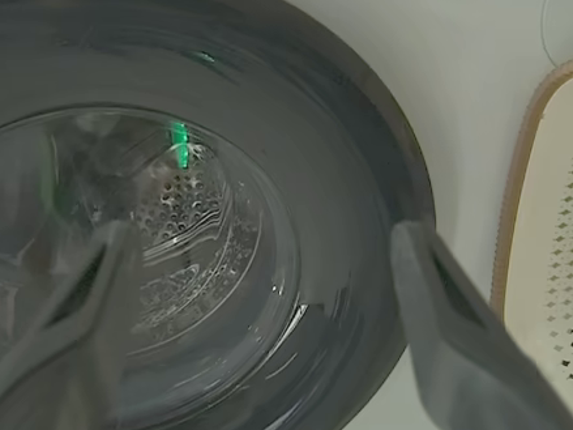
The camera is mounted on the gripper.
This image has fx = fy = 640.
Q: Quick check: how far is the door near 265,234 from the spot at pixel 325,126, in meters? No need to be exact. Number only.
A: 0.10
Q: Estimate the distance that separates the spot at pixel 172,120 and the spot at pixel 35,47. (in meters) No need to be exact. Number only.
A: 0.09
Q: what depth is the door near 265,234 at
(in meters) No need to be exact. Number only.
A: 0.45
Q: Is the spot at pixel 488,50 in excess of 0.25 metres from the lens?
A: Yes
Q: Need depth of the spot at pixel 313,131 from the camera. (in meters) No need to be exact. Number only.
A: 0.38
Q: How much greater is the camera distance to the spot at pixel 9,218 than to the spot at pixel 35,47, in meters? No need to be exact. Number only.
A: 0.08
